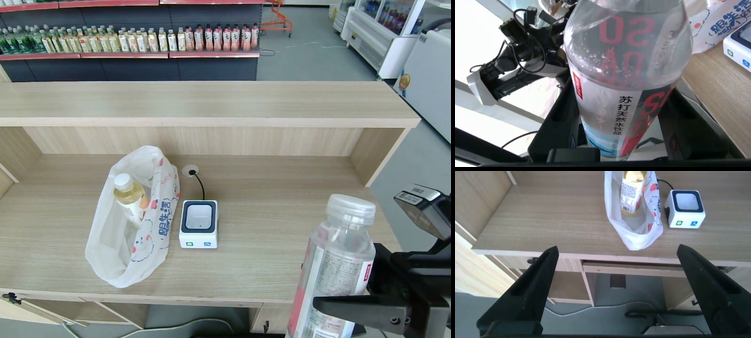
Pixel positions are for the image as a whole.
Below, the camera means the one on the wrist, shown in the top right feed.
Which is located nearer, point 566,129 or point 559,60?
point 566,129

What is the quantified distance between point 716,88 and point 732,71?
5.5 cm

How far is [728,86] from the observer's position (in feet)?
1.204

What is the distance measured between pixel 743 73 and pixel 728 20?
138 millimetres

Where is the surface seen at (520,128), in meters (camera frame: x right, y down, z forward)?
(-1.102, 0.618, 2.031)

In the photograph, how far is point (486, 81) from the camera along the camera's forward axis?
0.522m

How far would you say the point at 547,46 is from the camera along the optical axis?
0.493m

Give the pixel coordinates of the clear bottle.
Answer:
(626, 83)

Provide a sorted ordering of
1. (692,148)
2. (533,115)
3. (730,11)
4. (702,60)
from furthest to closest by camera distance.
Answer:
(533,115) → (702,60) → (730,11) → (692,148)

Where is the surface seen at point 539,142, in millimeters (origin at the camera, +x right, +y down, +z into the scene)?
(-29, 27, 69)

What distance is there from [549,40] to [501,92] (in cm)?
26.9

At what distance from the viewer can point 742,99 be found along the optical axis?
336 mm

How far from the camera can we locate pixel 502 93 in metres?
0.552

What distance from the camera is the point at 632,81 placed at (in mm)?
62

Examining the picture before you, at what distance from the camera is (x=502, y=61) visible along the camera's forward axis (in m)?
0.487

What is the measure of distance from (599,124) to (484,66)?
0.581 meters

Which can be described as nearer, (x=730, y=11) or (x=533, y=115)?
(x=730, y=11)

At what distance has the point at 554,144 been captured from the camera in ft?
0.224
